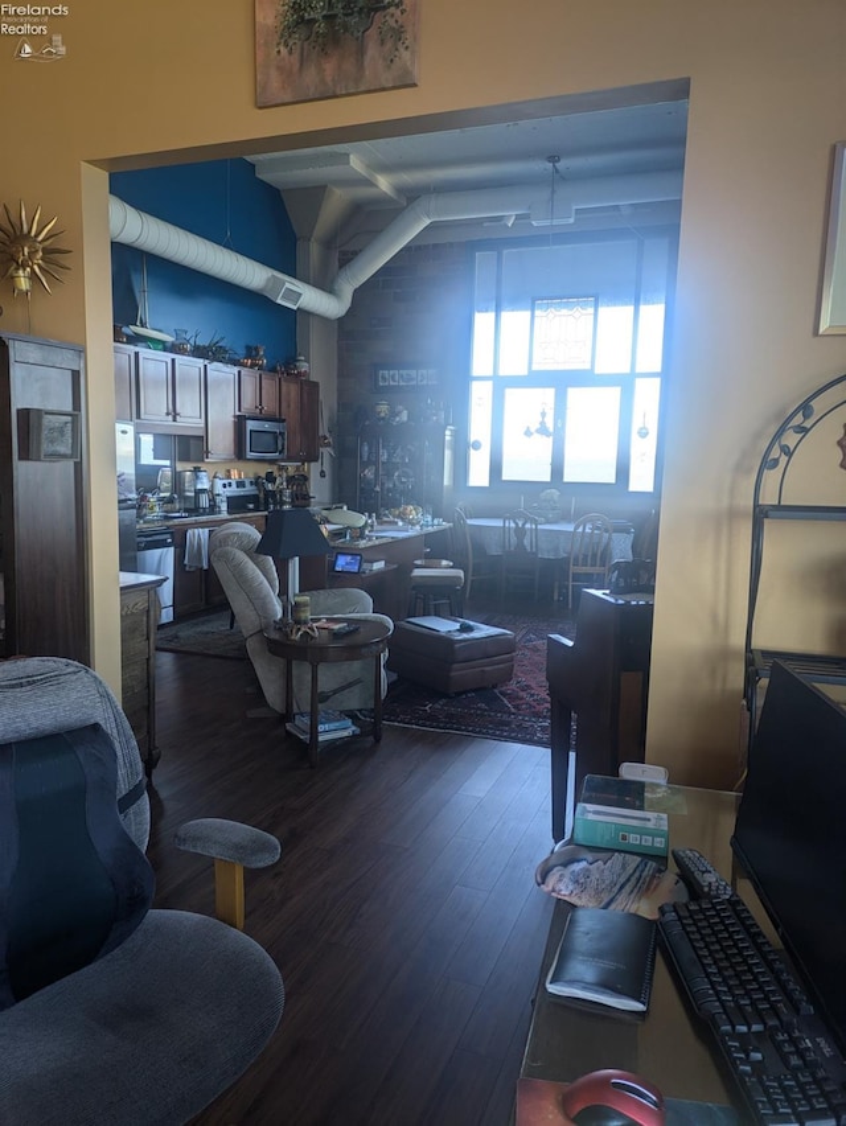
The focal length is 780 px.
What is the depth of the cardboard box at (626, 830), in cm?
154.6
